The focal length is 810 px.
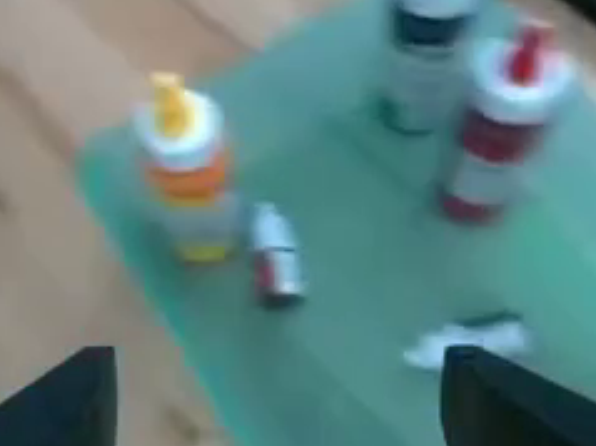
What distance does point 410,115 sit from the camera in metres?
0.379

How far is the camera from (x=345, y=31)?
362 mm

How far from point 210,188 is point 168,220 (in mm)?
33

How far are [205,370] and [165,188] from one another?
3.53 inches

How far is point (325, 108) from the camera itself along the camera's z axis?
0.401 metres

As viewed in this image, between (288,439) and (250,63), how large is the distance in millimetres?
189

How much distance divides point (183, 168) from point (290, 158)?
0.110 meters

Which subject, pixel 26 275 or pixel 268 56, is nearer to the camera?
pixel 26 275

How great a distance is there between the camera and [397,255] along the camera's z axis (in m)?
0.369

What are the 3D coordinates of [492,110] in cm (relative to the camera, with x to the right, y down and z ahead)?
(6.8, -4.0, 29.9)

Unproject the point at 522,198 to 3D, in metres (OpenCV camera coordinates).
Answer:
(0.101, -0.011, 0.381)

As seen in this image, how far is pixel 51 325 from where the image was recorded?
0.356 m

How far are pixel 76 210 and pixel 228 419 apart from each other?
0.409 feet

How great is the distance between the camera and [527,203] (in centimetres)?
38.0

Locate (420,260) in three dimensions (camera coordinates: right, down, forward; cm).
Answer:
(5.3, 1.7, 36.8)

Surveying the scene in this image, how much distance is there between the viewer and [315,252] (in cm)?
37.0

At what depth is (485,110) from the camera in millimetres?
302

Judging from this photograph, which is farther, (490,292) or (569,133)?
(569,133)

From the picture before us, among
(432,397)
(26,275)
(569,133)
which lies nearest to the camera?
(432,397)

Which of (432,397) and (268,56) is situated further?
(268,56)

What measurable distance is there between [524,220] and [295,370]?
124 millimetres

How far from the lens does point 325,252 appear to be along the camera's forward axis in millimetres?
370

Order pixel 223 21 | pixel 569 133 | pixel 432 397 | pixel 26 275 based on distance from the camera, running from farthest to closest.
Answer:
pixel 223 21 > pixel 569 133 > pixel 26 275 > pixel 432 397
